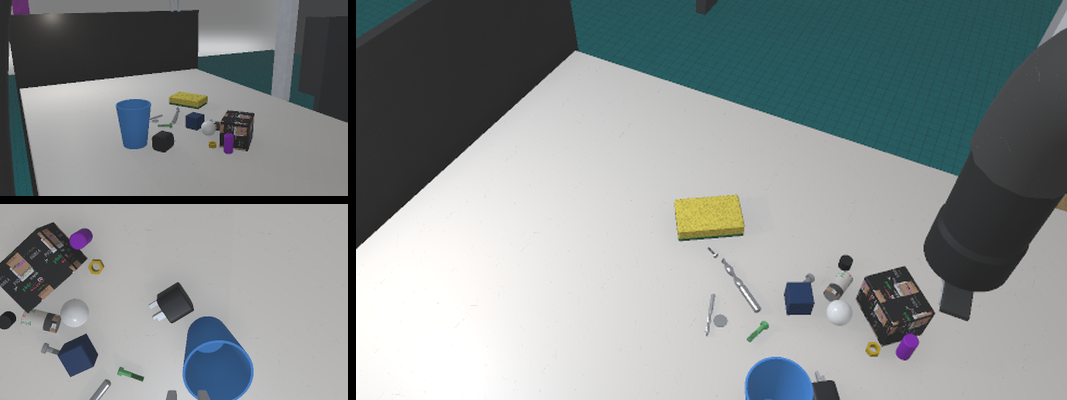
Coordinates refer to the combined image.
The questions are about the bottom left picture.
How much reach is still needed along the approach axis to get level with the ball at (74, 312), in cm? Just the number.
28.6
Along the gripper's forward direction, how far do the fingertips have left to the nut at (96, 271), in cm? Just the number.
32.0
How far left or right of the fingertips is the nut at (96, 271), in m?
0.112 to the left
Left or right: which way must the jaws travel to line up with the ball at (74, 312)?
left
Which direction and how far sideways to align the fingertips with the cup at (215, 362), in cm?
5.9 to the right
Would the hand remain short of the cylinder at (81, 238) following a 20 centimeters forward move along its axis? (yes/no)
Yes.
